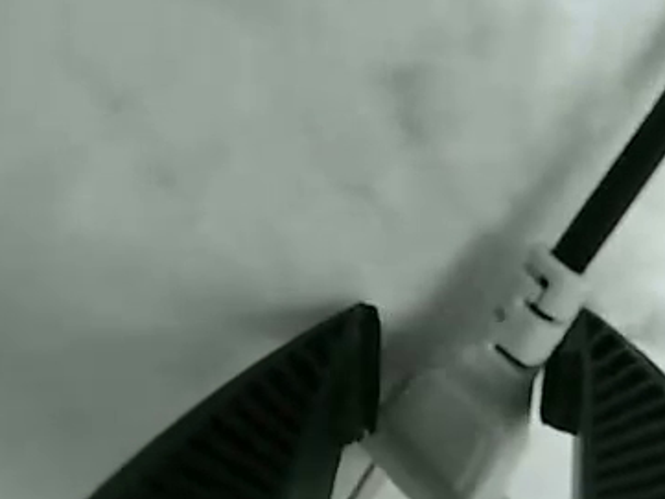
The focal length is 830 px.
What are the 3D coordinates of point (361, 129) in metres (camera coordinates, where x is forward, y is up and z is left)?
(0.109, 0.016, -0.004)

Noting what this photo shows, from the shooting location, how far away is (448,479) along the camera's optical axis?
0.12 m

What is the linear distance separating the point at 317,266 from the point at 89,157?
3.4 centimetres

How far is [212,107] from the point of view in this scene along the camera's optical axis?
0.358 ft

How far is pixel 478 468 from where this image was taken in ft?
0.40

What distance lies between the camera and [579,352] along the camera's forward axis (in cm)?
11.3

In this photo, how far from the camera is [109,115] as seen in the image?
11.1 centimetres

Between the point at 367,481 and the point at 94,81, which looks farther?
the point at 367,481

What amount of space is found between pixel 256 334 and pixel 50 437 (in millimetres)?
39

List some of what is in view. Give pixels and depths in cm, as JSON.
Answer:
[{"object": "white tabletop", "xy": [105, 67], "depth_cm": 10.8}]

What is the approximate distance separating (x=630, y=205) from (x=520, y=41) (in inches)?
1.06

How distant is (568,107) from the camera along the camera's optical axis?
0.342ft

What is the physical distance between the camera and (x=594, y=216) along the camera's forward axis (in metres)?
0.11

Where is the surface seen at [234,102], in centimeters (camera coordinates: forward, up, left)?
(10.9, 1.9, 1.3)

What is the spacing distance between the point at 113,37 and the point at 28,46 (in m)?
0.01

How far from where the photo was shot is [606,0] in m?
0.10
